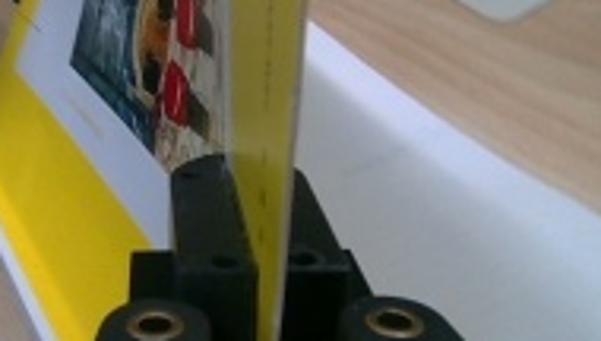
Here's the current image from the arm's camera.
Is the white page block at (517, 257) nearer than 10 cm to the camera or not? No.
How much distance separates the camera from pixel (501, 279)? Around 21.8 cm.
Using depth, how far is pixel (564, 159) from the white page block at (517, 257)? Around 4.4 cm.
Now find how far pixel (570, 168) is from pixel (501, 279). Around 5.0 cm.
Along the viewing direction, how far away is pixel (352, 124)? Around 26.2 cm.
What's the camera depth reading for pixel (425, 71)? Around 27.9 cm.
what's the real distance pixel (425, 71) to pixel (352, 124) Around 4.0 cm.
